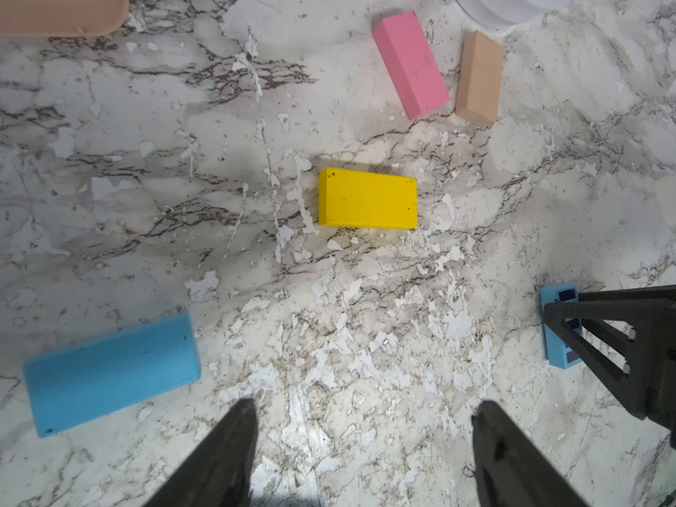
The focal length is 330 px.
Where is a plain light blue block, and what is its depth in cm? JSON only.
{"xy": [85, 380], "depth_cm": 13.6}
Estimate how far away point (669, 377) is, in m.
0.17
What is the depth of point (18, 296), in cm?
14.0
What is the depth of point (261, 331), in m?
0.18
